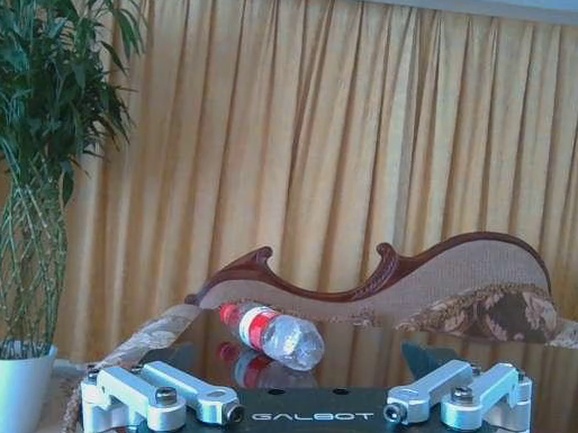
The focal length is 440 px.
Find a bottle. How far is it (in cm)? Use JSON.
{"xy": [290, 340], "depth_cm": 56.7}
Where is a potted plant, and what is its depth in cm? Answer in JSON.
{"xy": [30, 73], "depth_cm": 172.7}
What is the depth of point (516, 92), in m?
2.604
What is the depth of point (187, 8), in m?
2.521
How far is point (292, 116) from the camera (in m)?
2.540
